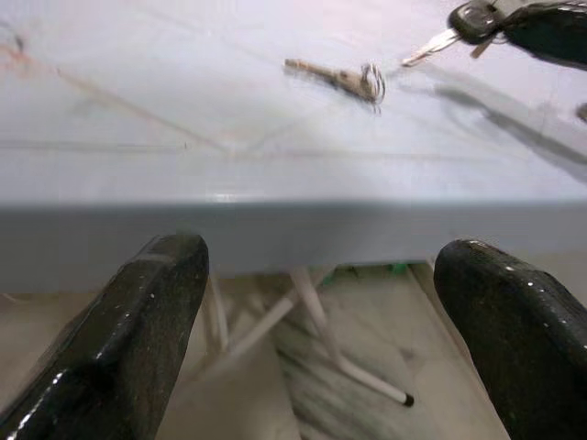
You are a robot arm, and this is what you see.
| measured depth of pixel (64,16) (inches) | 9.0 |
| range to pixel (67,72) (inches) | 7.0 |
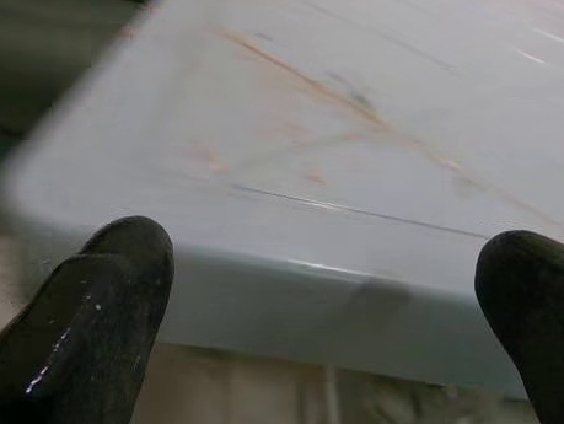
| measured depth of pixel (557,160) (inches) | 9.4 |
| range to pixel (447,261) (inches) | 5.9 |
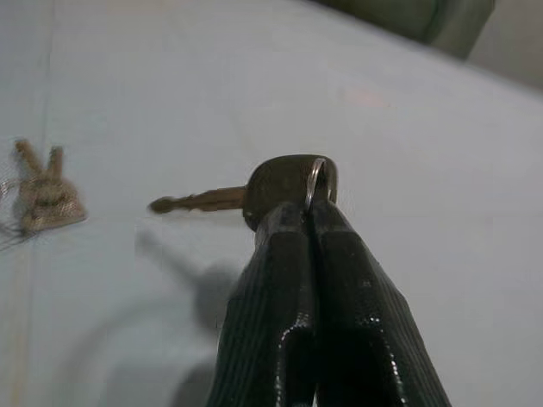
| measured depth of pixel (175,385) (inches) | 3.8 |
| range to pixel (120,389) (inches) | 3.7 |
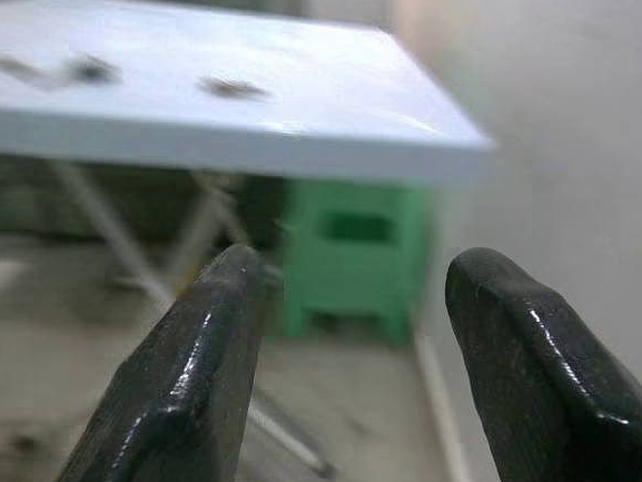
| measured depth of pixel (387,48) (inches) | 30.6 |
| range to pixel (200,98) (inches) | 16.1 |
